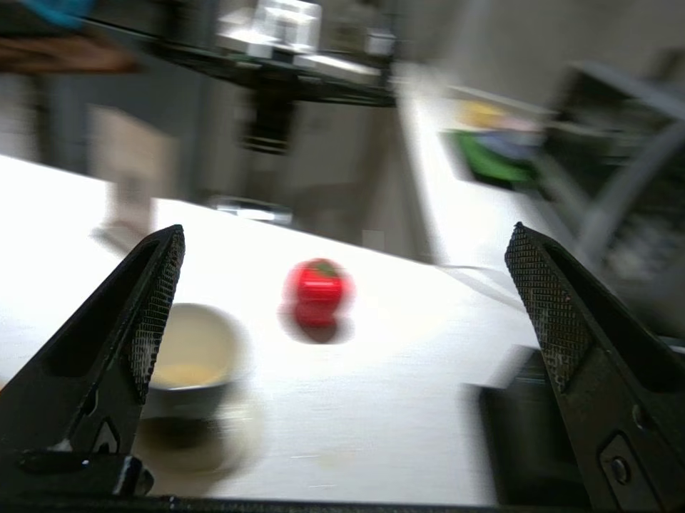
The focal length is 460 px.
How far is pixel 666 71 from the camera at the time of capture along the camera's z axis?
46.51 inches

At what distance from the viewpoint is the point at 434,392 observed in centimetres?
48.1

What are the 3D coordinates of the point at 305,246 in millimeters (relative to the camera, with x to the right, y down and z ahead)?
(-53, -14, 653)

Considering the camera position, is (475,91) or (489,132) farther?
(475,91)

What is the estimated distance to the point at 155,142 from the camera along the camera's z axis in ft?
1.504

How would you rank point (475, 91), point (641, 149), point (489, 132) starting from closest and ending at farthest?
point (641, 149) < point (489, 132) < point (475, 91)

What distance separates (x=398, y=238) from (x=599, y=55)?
95.7 cm

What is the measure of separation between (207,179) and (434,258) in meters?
1.456

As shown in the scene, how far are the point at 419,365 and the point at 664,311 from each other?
1.194 feet

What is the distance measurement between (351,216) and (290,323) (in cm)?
150.3

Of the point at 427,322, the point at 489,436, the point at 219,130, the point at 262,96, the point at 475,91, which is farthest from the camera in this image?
the point at 219,130

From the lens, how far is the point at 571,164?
81.0 cm

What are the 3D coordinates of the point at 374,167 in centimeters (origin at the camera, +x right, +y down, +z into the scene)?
(12.7, -35.8, 182.2)

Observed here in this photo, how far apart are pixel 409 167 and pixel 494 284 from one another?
539 mm

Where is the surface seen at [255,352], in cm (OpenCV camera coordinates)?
(-9.0, 9.9, 46.7)

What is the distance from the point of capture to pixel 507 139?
1.165 metres

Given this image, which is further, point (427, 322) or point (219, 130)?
point (219, 130)

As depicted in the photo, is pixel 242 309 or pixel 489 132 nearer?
pixel 242 309

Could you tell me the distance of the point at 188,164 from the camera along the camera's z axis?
1.912 meters

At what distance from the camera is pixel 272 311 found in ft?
1.722

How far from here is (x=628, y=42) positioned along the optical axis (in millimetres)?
1357

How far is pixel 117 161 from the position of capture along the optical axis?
1.639ft

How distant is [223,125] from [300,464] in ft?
5.450
